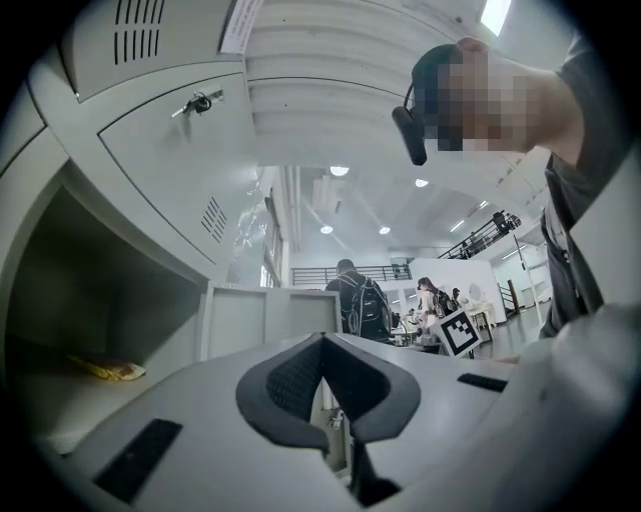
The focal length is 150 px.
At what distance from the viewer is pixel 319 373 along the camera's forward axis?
97 millimetres

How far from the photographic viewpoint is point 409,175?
1394 mm

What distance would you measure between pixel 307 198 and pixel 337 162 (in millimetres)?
3446

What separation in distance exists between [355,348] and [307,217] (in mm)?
5300

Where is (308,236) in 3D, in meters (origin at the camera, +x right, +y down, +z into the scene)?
(-0.405, -0.876, 5.929)

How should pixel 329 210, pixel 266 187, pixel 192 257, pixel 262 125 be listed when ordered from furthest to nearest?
pixel 329 210 → pixel 266 187 → pixel 262 125 → pixel 192 257

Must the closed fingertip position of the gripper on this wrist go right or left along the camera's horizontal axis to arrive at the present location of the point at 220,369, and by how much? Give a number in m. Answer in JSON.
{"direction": "left", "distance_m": 0.054}

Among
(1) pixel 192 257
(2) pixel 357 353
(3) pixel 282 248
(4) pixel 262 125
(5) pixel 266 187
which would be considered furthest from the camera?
(3) pixel 282 248

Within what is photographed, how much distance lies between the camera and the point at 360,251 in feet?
21.973

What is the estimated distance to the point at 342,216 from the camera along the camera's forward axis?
5.147 meters

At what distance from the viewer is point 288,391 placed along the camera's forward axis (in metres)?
0.066

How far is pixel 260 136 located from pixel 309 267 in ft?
18.168

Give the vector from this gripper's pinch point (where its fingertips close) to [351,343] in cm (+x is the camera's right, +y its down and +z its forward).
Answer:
(1.2, 0.0, -2.3)

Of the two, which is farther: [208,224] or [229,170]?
[229,170]

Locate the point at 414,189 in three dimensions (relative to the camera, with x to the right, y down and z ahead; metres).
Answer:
(2.986, -2.188, 4.104)

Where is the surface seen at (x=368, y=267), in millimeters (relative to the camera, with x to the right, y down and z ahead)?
(2256, 410, 6845)

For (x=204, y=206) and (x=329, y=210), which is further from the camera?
(x=329, y=210)

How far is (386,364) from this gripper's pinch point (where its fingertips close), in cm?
5.5

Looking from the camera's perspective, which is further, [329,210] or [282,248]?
[282,248]

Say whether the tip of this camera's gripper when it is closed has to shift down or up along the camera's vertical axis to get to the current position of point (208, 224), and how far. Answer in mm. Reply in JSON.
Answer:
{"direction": "up", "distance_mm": 113}

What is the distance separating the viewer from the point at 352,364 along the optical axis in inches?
2.88

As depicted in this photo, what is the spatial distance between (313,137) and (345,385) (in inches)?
63.16

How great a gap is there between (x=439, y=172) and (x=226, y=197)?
2.168 m

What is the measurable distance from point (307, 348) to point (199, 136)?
0.318 metres

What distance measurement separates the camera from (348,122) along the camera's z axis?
3.600 feet

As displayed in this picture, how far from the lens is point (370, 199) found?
4550 millimetres

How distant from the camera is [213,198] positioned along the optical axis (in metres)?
0.236
